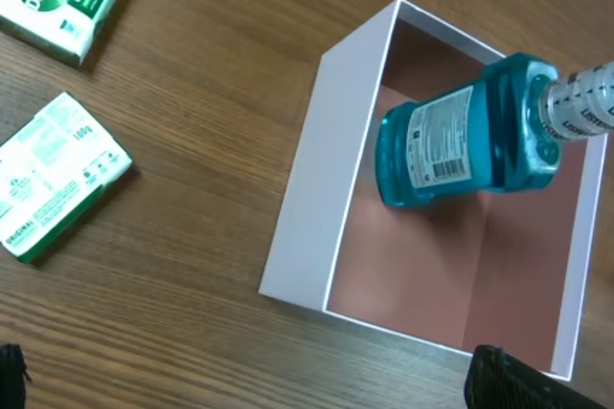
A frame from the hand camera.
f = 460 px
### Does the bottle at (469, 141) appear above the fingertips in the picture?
yes

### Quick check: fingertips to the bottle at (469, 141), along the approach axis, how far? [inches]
roughly 7.5in

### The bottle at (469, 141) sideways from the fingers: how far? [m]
right: 0.131m

